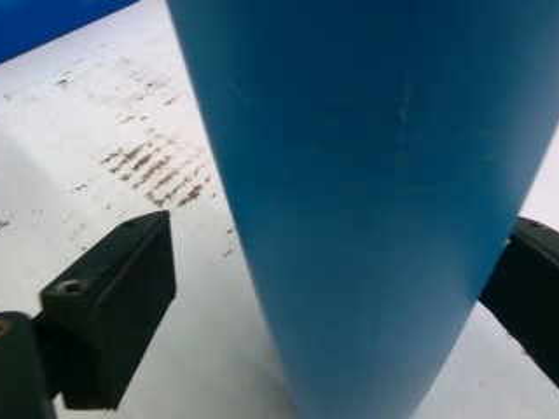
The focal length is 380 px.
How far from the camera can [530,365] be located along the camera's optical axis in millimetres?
130

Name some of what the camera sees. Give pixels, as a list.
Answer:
- bottle [374, 175]

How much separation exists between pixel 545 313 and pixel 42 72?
36.8 cm

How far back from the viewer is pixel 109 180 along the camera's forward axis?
0.713 feet

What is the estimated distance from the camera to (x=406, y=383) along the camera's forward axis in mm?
86

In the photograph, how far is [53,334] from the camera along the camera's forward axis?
6.3 cm

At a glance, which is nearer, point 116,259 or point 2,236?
point 116,259

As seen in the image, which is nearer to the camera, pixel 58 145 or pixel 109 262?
pixel 109 262

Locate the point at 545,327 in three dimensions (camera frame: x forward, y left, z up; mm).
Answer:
(70, -50, -22)

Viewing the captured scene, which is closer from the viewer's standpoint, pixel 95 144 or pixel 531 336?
pixel 531 336

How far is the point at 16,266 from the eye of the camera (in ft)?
0.605

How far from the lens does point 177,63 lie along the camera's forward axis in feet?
0.976

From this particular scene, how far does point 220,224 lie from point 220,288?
3.6cm

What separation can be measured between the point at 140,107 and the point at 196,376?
0.626 ft

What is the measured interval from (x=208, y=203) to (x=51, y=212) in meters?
0.086

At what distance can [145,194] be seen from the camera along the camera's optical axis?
20.6 centimetres

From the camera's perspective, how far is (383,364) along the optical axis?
0.250 ft

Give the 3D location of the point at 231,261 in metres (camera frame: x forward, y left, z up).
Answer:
(0.172, 0.022, -0.023)
